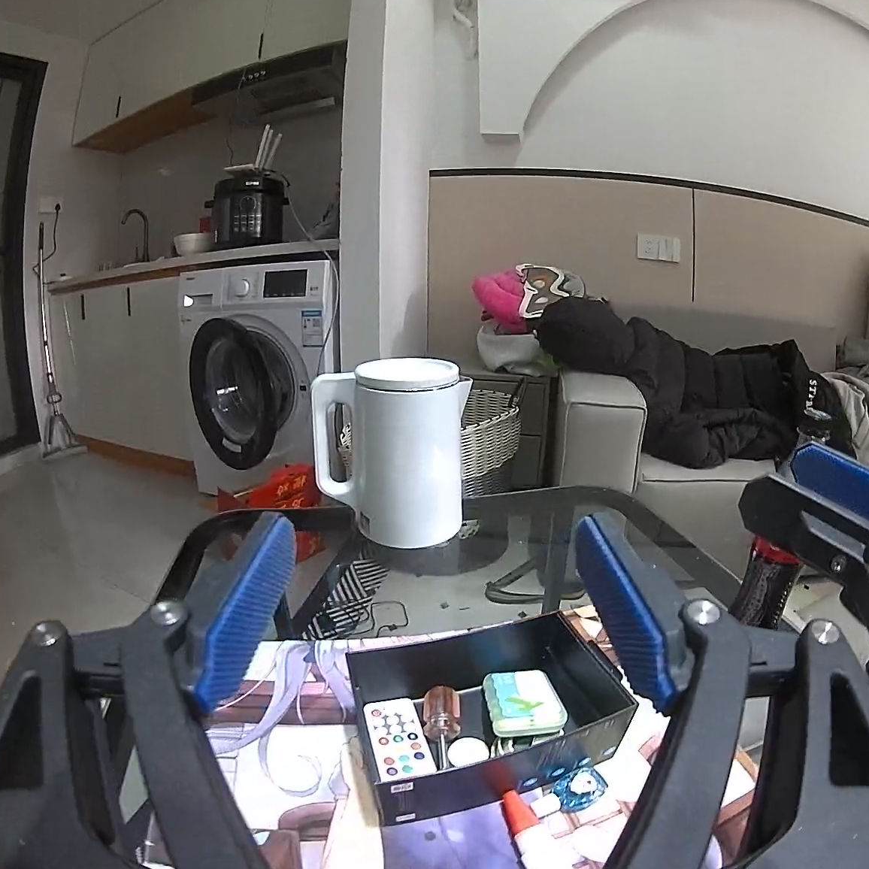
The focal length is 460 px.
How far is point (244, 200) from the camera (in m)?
1.392
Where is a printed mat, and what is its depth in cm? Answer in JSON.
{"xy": [282, 738], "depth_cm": 27.1}
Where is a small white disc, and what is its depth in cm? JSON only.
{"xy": [468, 751], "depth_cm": 26.7}
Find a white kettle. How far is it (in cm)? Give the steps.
Position in the image: (398, 452)
Endpoints: (313, 454), (461, 454)
Size in pixels = 461 - 313 = 148 px
True size ≈ 19.1 cm
Depth = focal length × true size / size in pixels = 460 × 19.1 / 148 = 59.4 cm
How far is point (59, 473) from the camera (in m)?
1.640
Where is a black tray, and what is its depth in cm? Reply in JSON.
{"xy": [598, 655], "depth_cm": 28.5}
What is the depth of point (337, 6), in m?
1.253
